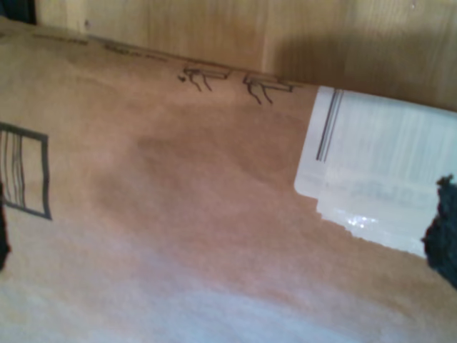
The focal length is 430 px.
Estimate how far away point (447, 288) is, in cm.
14.0
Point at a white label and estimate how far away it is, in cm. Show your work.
Pixel: (371, 171)
Edges: (361, 237), (396, 100)
Span in pixels = sqrt((396 - 361)^2 + (237 - 100)^2) = 141 px
Physical span ≈ 4.6 cm
Distance = focal length * physical span / span in pixels = 430 * 4.6 / 141 = 14.0 cm
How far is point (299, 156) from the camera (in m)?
0.145
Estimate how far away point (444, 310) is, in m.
0.142
